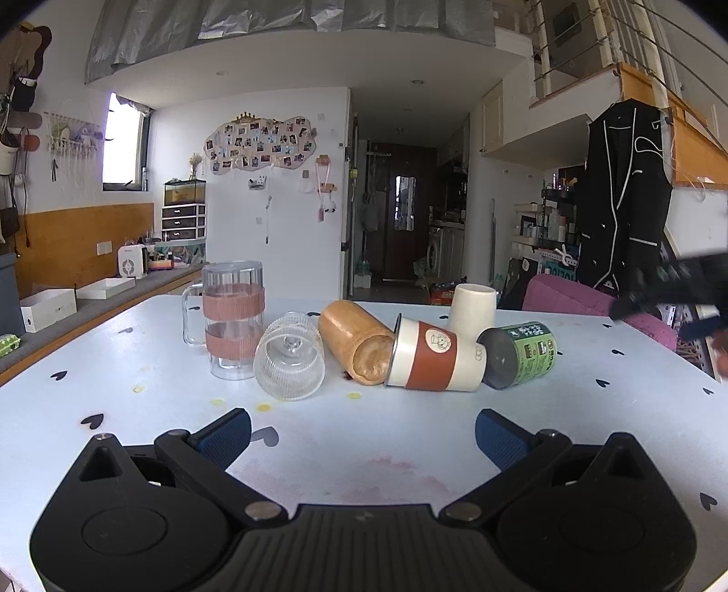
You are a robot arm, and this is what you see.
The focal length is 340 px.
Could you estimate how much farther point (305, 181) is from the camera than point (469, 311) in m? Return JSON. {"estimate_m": 1.97}
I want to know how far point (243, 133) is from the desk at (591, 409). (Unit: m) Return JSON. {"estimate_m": 2.81}
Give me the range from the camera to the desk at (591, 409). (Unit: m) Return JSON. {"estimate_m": 0.34}
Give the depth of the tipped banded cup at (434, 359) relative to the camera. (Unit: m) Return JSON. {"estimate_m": 0.34}
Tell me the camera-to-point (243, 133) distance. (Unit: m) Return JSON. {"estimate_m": 2.24}
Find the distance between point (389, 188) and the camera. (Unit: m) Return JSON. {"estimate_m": 4.26}
